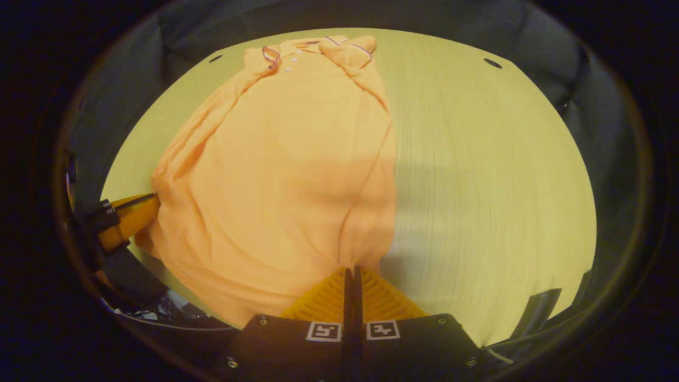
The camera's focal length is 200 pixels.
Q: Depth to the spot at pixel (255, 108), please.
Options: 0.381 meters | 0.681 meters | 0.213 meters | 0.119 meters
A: 0.213 meters
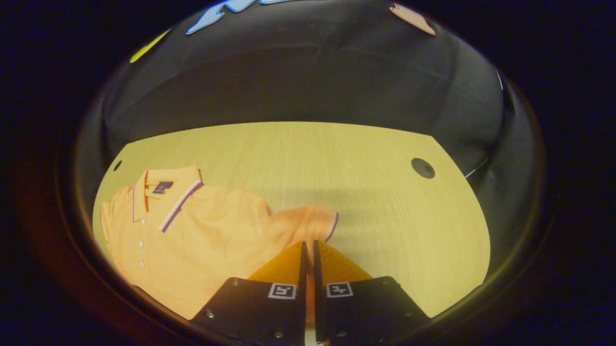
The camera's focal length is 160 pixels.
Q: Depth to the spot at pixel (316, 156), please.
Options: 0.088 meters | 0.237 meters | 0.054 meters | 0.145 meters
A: 0.237 meters
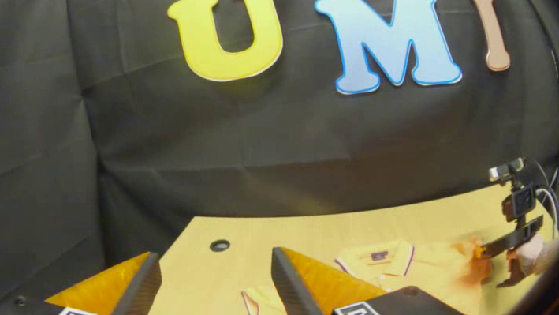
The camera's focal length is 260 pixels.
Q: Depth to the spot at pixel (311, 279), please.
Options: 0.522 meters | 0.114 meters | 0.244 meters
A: 0.114 meters
